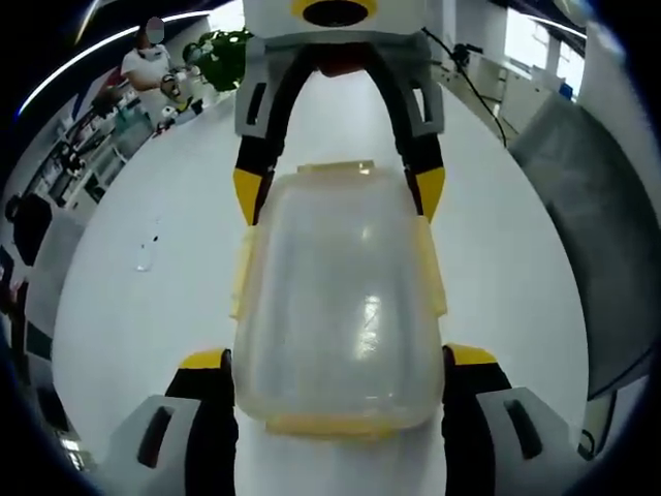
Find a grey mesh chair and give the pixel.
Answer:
[599,238]

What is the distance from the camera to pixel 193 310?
18.7 cm

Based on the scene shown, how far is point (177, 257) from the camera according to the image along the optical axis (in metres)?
0.226

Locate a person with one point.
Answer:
(145, 67)

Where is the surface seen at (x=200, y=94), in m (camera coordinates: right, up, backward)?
(-0.513, 0.584, -0.558)

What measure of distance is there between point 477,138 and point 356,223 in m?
0.319

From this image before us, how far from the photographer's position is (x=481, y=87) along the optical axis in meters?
2.155

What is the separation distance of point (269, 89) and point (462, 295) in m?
0.213

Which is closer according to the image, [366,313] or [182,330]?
[366,313]

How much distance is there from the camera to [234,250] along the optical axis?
8.69 inches

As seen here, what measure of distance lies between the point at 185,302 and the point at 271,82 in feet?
0.726

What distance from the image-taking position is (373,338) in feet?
0.448

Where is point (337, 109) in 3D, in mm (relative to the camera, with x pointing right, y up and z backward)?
(3, 286, -386)

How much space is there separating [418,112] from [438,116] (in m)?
0.013

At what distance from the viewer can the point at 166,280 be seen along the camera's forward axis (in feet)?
0.687

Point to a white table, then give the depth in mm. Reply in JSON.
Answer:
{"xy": [155, 310], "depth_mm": 189}

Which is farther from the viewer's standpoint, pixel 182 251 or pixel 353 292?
pixel 182 251

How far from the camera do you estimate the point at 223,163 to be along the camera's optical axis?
0.323 metres

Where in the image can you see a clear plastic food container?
(341,300)

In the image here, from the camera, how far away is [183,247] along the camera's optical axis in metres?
0.234

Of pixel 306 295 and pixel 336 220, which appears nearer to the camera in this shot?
pixel 306 295

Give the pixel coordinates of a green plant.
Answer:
(222, 57)
